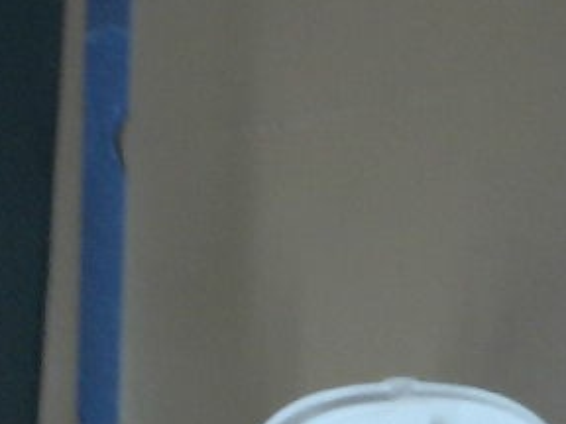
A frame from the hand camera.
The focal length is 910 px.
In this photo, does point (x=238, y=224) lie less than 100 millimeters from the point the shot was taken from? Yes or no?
No.
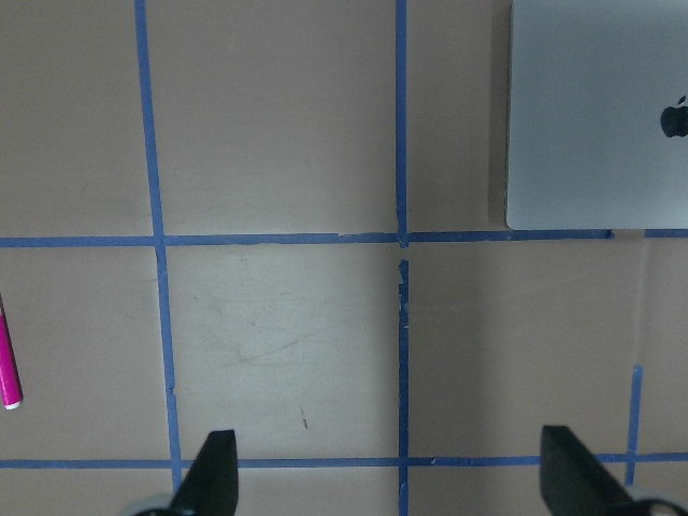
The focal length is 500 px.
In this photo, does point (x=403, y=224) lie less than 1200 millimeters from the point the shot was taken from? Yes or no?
Yes.
